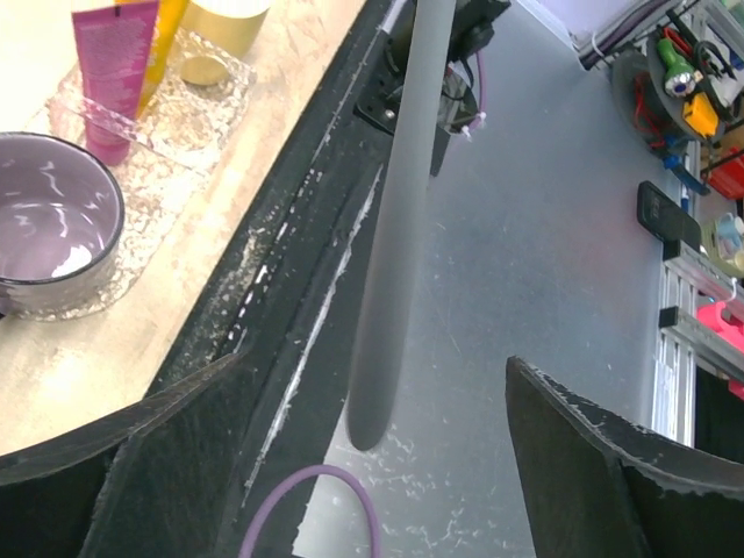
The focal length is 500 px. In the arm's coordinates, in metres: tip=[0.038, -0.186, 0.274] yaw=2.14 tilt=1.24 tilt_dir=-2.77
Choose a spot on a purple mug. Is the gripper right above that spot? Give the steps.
Purple mug: pixel (21, 194)
Going straight down, the gripper lands at: (208, 420)
Error right in the picture ~ -0.138 m
Error up in the picture ~ 0.129 m
Picture right, in the arm's axes = (cos(yaw), sin(yaw)) = (cos(2.14), sin(2.14)) = (-0.539, 0.842)
Picture up, in the arm's axes = (-sin(yaw), cos(yaw)) = (-0.842, -0.539)
Move = error right * picture right + error up * picture up = -0.138 * (-0.539, 0.842) + 0.129 * (-0.842, -0.539) = (-0.034, -0.186) m
Goal = tip + move = (0.038, -0.186) + (-0.034, -0.186) = (0.004, -0.372) m
Distance to move = sqrt((-0.034)**2 + (-0.186)**2) = 0.189 m
Lined up (within 0.02 m)? 0.189 >= 0.02, so no
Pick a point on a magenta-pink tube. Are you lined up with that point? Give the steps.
Magenta-pink tube: pixel (114, 29)
Going straight down, the gripper lands at: (208, 420)
Error right in the picture ~ -0.099 m
Error up in the picture ~ 0.188 m
Picture right, in the arm's axes = (cos(yaw), sin(yaw)) = (cos(2.14), sin(2.14)) = (-0.539, 0.842)
Picture up, in the arm's axes = (-sin(yaw), cos(yaw)) = (-0.842, -0.539)
Move = error right * picture right + error up * picture up = -0.099 * (-0.539, 0.842) + 0.188 * (-0.842, -0.539) = (-0.105, -0.185) m
Goal = tip + move = (0.038, -0.186) + (-0.105, -0.185) = (-0.067, -0.371) m
Distance to move = sqrt((-0.105)**2 + (-0.185)**2) = 0.213 m
Lined up (within 0.02 m)? 0.213 >= 0.02, so no
